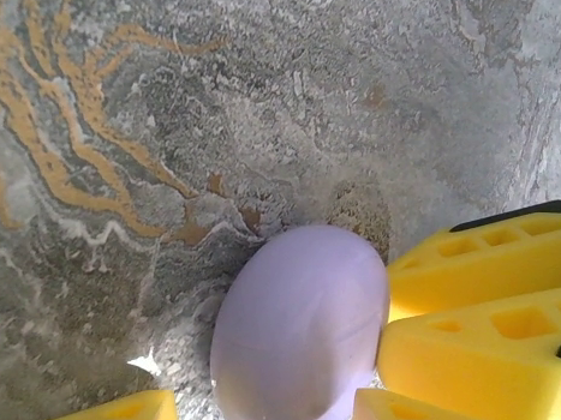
In camera coordinates, the lavender charging case seen at (299, 339) has a depth of eighty-seven millimetres.
From the lavender charging case seen at (299, 339) to the spot at (145, 30) it is fifty-nine millimetres.
Between the spot at (37, 93) and the spot at (33, 113), the distance is three millimetres.
The spot at (66, 82) has a depth from the camera of sixty-six millimetres.
Seen from the camera, the spot at (64, 209) lies at a depth of sixty-nine millimetres.
The estimated depth of the spot at (145, 30) from the camera is seventy-three millimetres.
